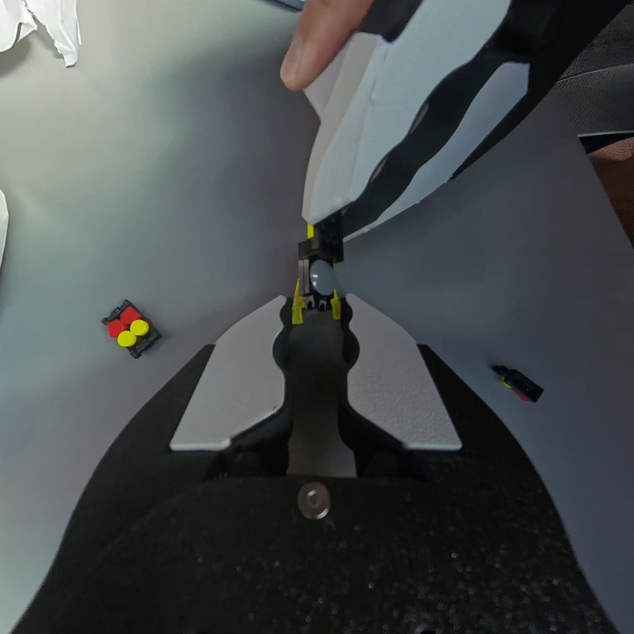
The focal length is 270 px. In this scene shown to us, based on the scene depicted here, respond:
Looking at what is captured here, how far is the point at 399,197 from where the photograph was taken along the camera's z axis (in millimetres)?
111

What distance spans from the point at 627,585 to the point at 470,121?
0.691 feet

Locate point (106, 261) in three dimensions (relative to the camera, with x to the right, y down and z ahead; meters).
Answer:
(-0.121, -0.032, 0.153)

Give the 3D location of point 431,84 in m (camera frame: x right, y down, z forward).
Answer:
(0.035, -0.071, 0.081)

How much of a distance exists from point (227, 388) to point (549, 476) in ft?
0.517

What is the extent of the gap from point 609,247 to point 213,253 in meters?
0.227

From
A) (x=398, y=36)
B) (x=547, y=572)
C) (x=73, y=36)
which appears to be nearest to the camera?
(x=547, y=572)

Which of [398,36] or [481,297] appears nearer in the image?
[398,36]

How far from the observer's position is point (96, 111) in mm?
174

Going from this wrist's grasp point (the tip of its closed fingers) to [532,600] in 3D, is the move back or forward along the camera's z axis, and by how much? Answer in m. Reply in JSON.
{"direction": "back", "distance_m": 0.105}

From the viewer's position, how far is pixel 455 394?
0.075 meters

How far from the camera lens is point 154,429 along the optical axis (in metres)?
0.067

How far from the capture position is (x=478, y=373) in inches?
5.47

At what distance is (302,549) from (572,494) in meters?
0.156

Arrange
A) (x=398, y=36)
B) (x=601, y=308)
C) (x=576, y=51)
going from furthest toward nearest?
(x=601, y=308)
(x=576, y=51)
(x=398, y=36)

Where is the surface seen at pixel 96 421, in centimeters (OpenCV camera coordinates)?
(-11.2, 5.3, 13.6)

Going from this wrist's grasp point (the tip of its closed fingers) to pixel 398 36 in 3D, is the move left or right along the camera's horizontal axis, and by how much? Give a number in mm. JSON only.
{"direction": "right", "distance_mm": 21}

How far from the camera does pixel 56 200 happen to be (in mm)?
161

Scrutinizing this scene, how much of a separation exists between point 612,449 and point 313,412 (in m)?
0.148

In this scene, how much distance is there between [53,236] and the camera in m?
0.156

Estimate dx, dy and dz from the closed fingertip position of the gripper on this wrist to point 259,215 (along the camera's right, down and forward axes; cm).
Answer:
(-3.4, -5.2, 1.5)

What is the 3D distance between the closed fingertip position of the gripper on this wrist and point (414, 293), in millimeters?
55

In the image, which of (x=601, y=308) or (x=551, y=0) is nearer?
(x=551, y=0)

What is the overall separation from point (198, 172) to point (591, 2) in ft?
0.593

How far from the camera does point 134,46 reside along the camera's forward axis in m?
0.185

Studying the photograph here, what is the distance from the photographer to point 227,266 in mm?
152

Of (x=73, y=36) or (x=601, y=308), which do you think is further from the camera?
(x=73, y=36)
